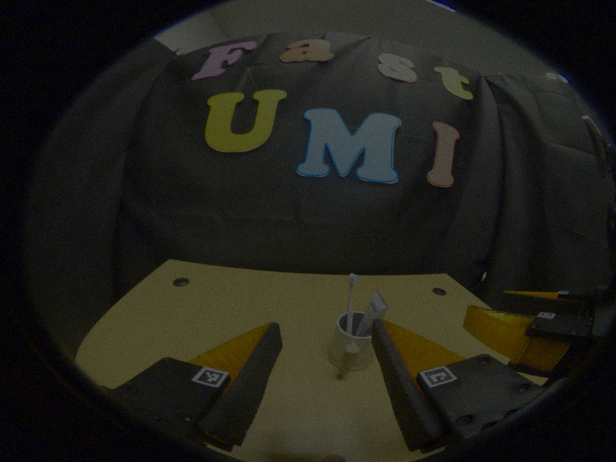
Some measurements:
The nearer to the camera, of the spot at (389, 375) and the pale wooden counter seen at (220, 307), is the spot at (389, 375).
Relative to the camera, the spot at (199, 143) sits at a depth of 64 centimeters.
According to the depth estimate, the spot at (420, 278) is 69 centimeters from the camera.
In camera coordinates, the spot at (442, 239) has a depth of 69 centimeters.
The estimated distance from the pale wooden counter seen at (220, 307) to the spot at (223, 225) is 36 centimeters.
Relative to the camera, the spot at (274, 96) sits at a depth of 58 centimeters.
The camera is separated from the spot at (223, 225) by 72 centimeters.
